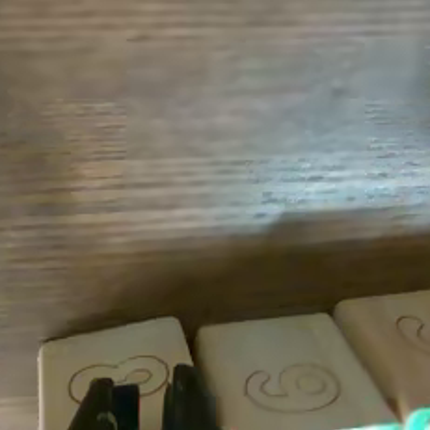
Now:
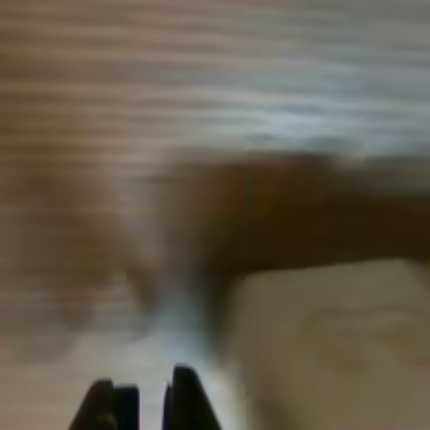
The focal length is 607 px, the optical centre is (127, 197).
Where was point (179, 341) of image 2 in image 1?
[0, 418]
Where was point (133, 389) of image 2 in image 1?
on the gripper
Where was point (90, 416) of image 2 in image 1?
on the gripper
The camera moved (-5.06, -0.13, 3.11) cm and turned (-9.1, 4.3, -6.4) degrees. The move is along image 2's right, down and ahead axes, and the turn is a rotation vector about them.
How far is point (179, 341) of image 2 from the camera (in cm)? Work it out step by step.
Match in image 1: (0, 418)
Lens distortion: small
With the camera's turn undone = (0, 418) rotated by (9.1, -4.3, 6.4) degrees = (-60, 300)
Disparity in x = -60 - 179 = -239 px
Pixels from centre = -60 - 127 = -187 px
Depth = (focal length × move right - pixels from centre × move ahead) / disparity = (607 × (-5.06) - (-187) × 3.11) / (-239) = (-3071.42 - (-581.57)) / (-239) = -2489.85 / (-239) = 10.4 cm
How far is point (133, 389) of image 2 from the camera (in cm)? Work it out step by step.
Match in image 1: it moves with the camera, so can't triangulate
Estimated depth ≈ 9.9 cm
